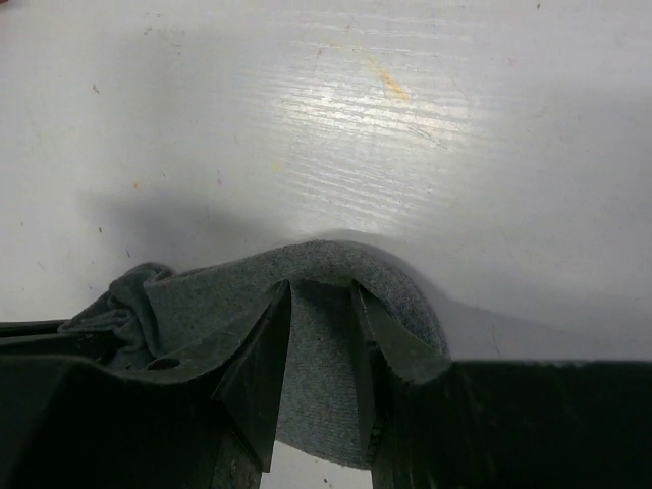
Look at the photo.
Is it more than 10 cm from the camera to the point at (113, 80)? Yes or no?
yes

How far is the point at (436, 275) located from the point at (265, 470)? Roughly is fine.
approx. 8 cm

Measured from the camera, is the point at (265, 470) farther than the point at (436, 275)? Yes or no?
no

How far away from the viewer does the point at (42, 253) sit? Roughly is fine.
approx. 26 cm

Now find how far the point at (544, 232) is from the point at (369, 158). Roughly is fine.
approx. 6 cm

